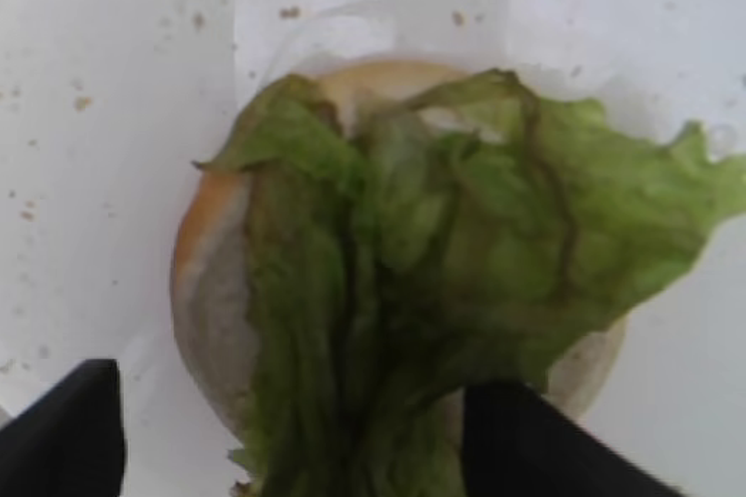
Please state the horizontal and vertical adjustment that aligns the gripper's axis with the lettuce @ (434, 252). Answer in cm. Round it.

right: 2; up: 3

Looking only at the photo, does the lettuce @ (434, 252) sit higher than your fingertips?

yes

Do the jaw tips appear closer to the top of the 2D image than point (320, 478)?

yes

